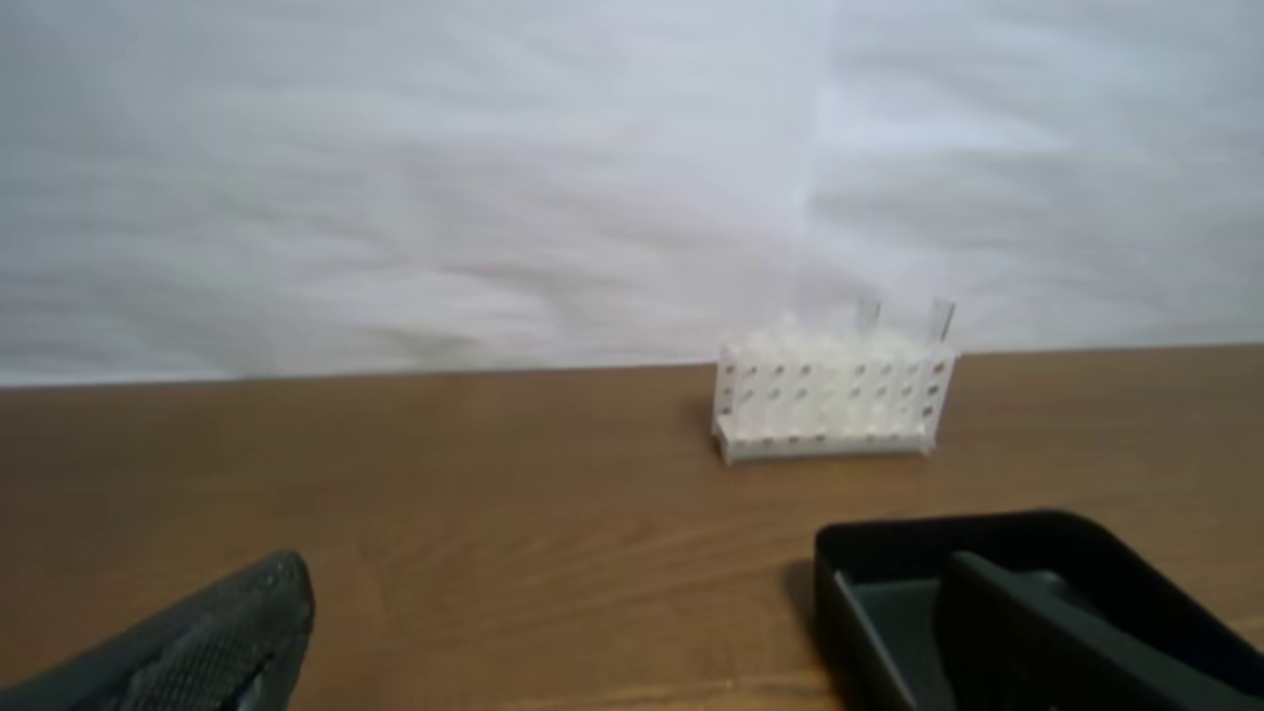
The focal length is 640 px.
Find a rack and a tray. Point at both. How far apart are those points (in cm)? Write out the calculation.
Rack: at (834, 392), depth ≈ 50.5 cm
Tray: at (929, 563), depth ≈ 38.9 cm
Difference across the image ≈ 10.1 cm
Depth difference = 50.5 - 38.9 = 11.6 cm
Distance = √(difference across the image² + depth difference²) = √(10.1² + 11.6²) = 15.4 cm
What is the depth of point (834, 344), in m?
0.505
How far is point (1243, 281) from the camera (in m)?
0.744
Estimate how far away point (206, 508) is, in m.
0.444
